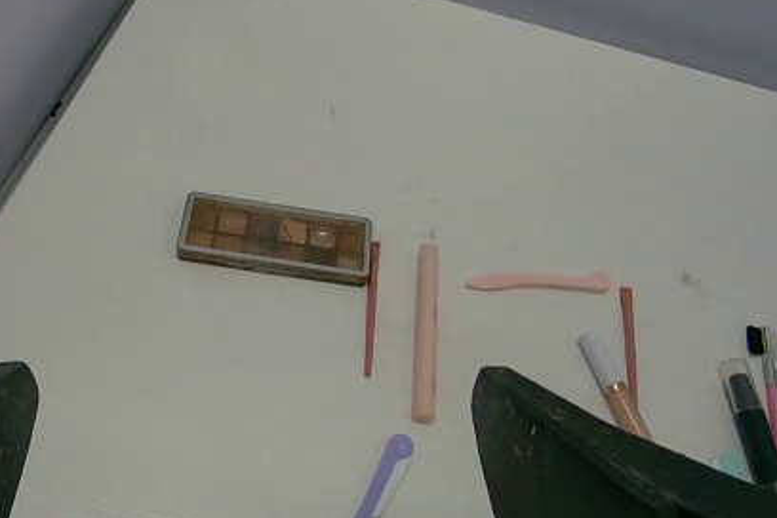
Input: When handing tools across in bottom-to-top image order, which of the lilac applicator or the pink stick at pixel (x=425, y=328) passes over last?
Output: the pink stick
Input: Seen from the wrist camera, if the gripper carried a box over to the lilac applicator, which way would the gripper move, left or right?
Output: right
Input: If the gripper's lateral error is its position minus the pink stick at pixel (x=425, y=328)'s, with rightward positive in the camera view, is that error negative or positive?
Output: negative
